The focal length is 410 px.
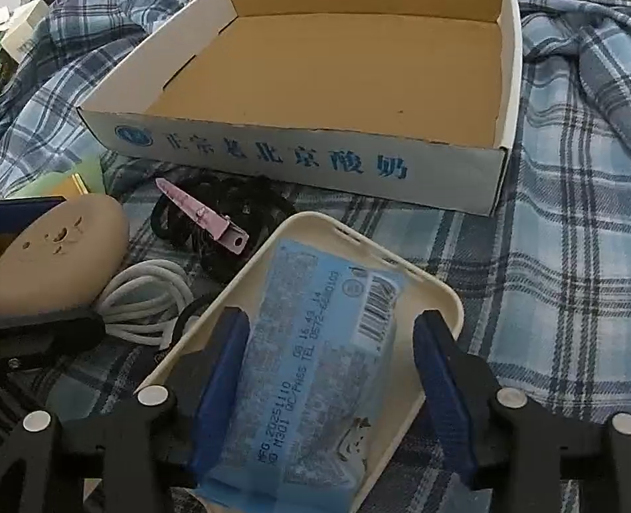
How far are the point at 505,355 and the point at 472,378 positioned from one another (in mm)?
43

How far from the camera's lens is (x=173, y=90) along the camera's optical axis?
0.869 feet

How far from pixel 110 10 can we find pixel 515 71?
42.9 centimetres

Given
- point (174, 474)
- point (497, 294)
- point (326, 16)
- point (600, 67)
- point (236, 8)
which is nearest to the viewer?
point (174, 474)

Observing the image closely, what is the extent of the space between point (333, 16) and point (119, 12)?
265 mm

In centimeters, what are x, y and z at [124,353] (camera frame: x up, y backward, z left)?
(-4.2, -15.4, 7.9)

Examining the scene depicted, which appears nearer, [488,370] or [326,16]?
[488,370]

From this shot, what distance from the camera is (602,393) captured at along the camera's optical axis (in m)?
0.106

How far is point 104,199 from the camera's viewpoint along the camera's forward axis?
6.26 inches

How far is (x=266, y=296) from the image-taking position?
110mm

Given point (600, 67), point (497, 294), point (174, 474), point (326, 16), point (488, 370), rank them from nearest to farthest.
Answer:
point (174, 474), point (488, 370), point (497, 294), point (600, 67), point (326, 16)

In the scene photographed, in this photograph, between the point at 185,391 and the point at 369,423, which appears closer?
the point at 185,391

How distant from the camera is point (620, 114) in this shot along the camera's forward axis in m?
0.153

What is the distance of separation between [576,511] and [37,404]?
20.4 centimetres

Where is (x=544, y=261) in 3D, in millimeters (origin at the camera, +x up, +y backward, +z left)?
(-4, -137, -86)

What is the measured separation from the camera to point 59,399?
5.75 inches

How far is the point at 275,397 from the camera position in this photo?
0.096 m

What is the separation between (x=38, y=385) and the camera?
15.0 centimetres

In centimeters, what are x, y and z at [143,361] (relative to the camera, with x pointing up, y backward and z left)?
(-4.3, -15.1, 6.9)

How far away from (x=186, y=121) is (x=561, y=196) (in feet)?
0.560

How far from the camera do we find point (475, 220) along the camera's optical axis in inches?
6.20

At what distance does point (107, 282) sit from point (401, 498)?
0.410 ft
